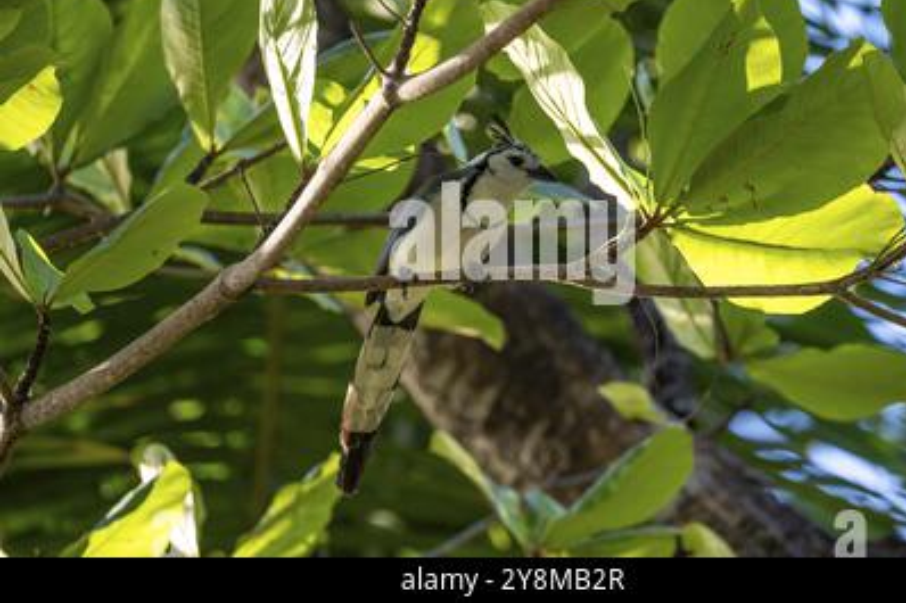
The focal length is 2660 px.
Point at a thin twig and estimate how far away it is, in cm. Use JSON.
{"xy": [242, 167], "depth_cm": 284.4}
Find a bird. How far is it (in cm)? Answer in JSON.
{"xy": [410, 301], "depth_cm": 317.0}
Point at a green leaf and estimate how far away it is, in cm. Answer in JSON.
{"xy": [793, 249], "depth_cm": 262.6}
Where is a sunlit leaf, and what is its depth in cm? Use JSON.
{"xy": [713, 96], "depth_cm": 255.5}
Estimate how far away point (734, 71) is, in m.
2.55
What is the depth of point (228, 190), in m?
3.02
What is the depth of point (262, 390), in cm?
431.7
